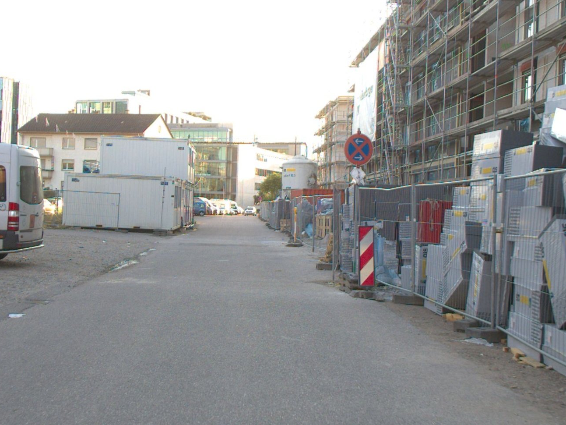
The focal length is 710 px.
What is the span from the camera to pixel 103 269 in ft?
56.9

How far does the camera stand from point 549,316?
763cm

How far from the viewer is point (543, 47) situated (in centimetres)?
2337

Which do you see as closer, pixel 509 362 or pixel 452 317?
pixel 509 362

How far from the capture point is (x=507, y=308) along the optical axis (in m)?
9.60

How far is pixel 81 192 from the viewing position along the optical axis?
125 ft

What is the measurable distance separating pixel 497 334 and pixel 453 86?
23.7 metres

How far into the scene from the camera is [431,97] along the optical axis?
34360 millimetres

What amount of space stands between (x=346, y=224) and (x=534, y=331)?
9895 millimetres

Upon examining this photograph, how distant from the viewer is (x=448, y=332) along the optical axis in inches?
364

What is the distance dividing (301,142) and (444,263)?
152 feet

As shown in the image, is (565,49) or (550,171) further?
(565,49)

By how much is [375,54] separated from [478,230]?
3904 cm

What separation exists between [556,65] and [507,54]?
2494mm

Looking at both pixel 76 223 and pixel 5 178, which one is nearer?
pixel 5 178

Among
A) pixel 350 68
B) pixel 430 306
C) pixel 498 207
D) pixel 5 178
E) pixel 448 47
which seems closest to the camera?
pixel 498 207

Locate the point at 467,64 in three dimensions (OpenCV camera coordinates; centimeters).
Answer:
(845, -647, 3279)

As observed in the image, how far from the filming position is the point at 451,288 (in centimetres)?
1065

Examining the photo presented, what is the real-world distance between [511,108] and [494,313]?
16399mm

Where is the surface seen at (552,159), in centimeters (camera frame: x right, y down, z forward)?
(370, -69, 992)

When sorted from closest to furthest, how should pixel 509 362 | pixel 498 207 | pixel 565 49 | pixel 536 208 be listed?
1. pixel 509 362
2. pixel 536 208
3. pixel 498 207
4. pixel 565 49

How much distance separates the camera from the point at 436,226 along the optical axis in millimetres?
15640

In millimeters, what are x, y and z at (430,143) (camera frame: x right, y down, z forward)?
(7381, -3279, 35770)
